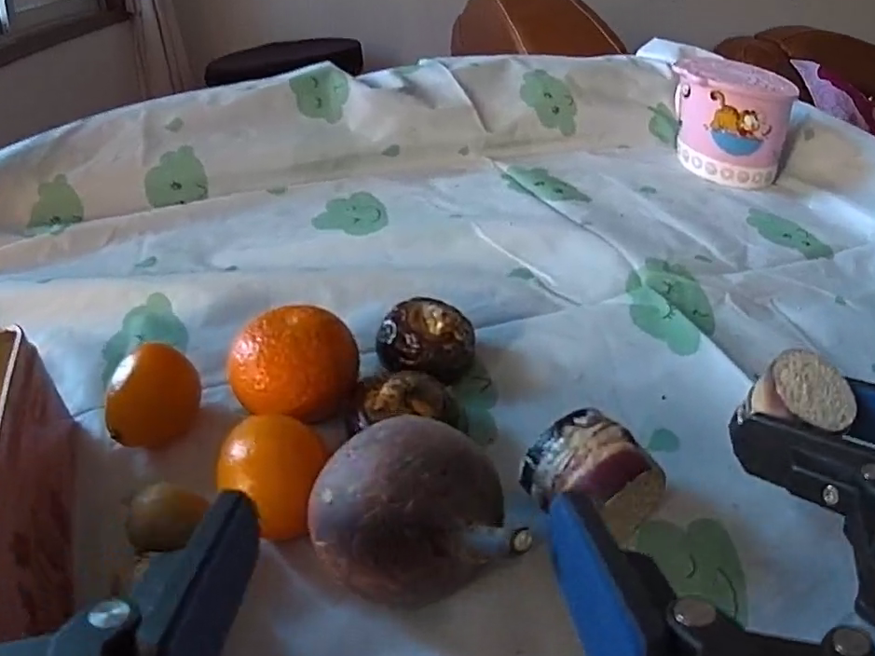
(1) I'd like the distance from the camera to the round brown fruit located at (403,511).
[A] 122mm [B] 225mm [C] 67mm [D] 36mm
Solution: A
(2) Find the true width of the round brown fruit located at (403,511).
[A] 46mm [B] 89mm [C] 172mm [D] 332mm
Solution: A
